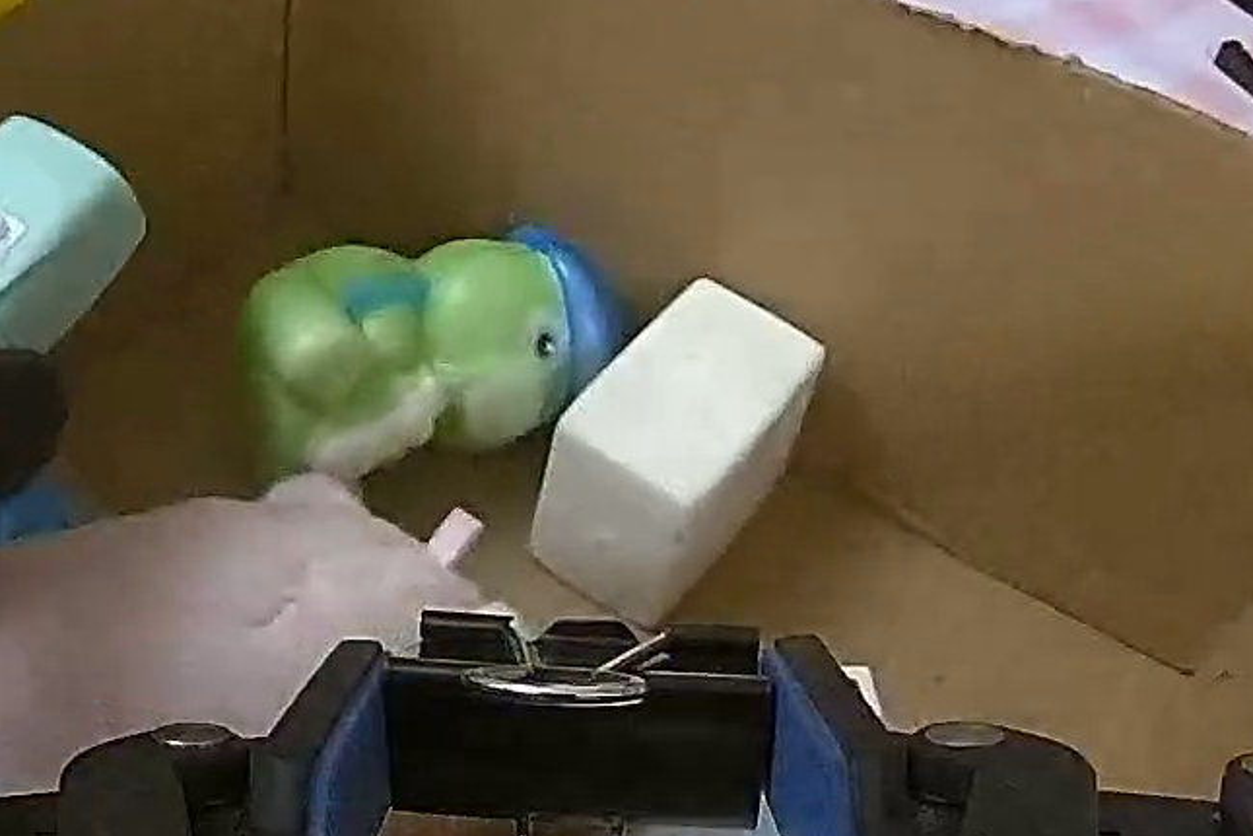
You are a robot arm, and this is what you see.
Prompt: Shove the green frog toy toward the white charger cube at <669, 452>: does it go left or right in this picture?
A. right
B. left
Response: A.

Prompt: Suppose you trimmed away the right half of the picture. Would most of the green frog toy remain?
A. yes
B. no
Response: A.

